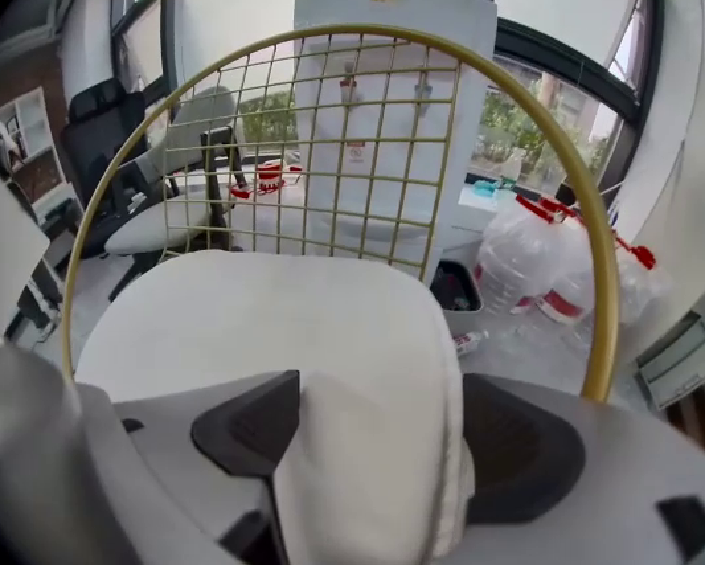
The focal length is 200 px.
| jugs in view | Yes. |
